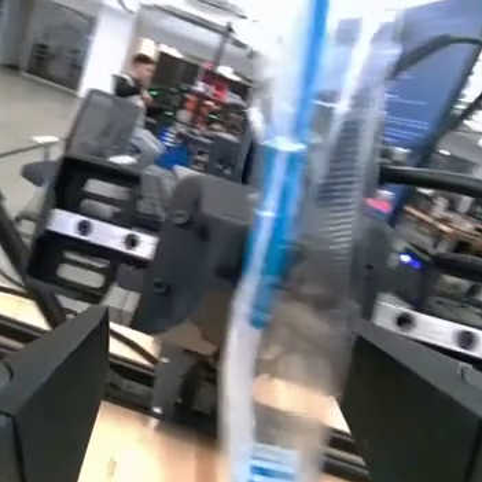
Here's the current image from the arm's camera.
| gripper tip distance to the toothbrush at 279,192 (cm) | 4 |
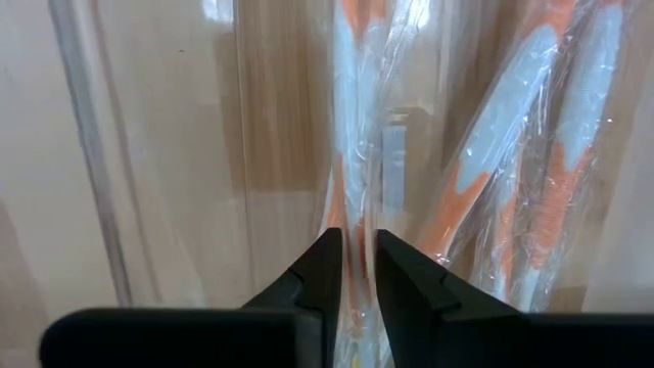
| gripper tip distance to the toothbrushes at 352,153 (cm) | 4 |
